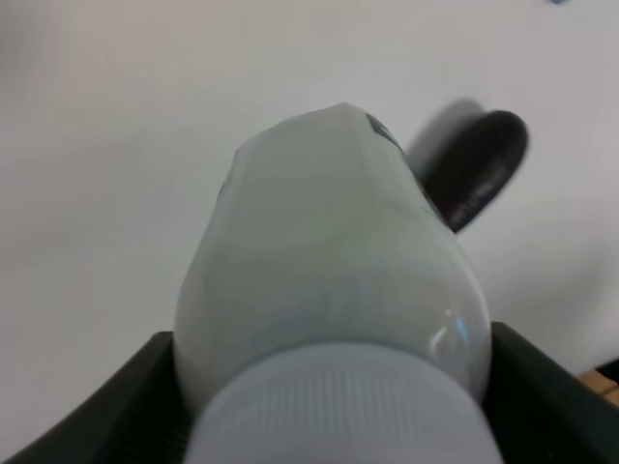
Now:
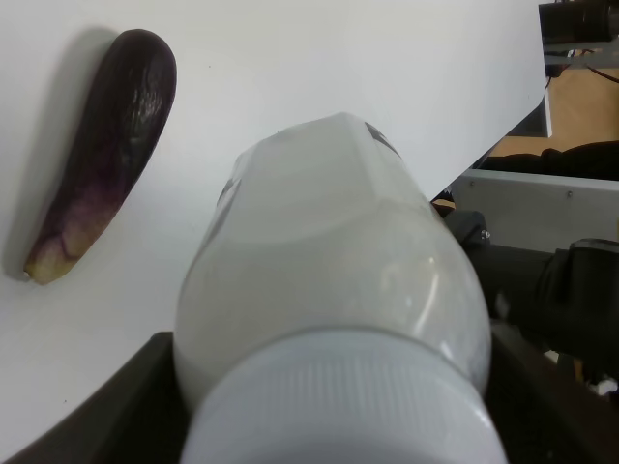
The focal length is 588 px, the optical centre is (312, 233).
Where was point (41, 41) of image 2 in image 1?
[427, 101]
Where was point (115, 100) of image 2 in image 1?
[477, 166]
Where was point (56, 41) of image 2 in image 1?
[438, 104]
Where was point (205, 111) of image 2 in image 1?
[521, 191]
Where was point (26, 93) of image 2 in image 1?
[401, 140]
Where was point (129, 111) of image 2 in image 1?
[485, 179]
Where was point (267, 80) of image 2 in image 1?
[580, 178]
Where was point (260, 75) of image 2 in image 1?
[577, 172]
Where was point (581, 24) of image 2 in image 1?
out of view
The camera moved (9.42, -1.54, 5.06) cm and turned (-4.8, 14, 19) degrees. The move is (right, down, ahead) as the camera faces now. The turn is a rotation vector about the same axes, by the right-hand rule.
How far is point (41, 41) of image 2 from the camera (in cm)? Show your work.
Same point in image 1: (427, 101)
Lens distortion: small
Corrected for the turn = (427, 101) rotated by (4.8, -14, -19) degrees = (227, 43)
Parallax in x = 227 - 41 = 186 px
Pixels from centre = 227 - 312 = -85 px
Depth = (focal length * move right - pixels from centre * move ahead) / parallax = (588 * 9.42 - (-85) * 5.06) / 186 = (5538.96 - (-430.1)) / 186 = 5969.06 / 186 = 32.1 cm
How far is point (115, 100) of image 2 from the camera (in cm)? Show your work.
Same point in image 1: (477, 166)
Lens distortion: small
Corrected for the turn = (477, 166) rotated by (4.8, -14, -19) degrees = (295, 93)
Parallax in x = 295 - 115 = 180 px
Pixels from centre = 295 - 312 = -17 px
Depth = (focal length * move right - pixels from centre * move ahead) / parallax = (588 * 9.42 - (-17) * 5.06) / 180 = (5538.96 - (-86.02)) / 180 = 5624.98 / 180 = 31.2 cm
